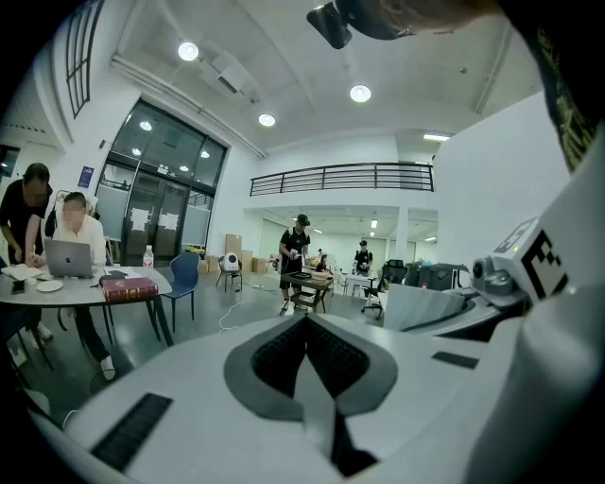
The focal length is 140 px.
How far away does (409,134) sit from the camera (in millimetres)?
3133

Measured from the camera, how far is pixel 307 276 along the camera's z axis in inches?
76.99

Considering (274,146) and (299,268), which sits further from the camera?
(274,146)

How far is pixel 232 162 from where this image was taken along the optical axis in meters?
4.456

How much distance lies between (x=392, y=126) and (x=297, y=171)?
3350mm

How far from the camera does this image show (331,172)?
3.987 m

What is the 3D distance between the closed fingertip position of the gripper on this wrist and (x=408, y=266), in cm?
309.1

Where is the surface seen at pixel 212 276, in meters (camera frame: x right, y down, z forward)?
(-2.450, 0.893, 3.417)

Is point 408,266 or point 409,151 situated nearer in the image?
point 408,266

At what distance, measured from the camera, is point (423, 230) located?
4709 millimetres

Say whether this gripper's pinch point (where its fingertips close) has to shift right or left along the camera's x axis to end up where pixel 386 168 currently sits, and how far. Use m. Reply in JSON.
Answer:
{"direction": "right", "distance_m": 2.252}

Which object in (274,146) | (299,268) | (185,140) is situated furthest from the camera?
(274,146)

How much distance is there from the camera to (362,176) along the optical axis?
358.7 centimetres

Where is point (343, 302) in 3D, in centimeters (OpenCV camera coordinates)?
(90.0, 131.6, 300.3)

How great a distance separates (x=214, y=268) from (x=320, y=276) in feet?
12.097

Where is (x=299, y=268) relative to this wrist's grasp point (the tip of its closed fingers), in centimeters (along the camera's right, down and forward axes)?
(-7.5, 35.6, 214.2)

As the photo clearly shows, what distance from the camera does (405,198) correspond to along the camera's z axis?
9.670 ft

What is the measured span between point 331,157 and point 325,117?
130.0cm

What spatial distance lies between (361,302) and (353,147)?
173.51 inches

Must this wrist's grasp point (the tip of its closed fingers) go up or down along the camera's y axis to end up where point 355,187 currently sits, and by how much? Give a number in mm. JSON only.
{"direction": "up", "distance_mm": 1549}

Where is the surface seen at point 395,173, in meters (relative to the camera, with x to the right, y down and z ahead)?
(2.461, -1.871, 3.207)

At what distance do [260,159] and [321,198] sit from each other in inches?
144.95

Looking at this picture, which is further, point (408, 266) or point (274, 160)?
point (274, 160)

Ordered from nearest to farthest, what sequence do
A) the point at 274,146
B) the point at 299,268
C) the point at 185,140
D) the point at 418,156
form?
the point at 299,268
the point at 185,140
the point at 418,156
the point at 274,146

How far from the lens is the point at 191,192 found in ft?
12.121

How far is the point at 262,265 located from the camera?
569.1 centimetres

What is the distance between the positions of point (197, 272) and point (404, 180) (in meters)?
4.677
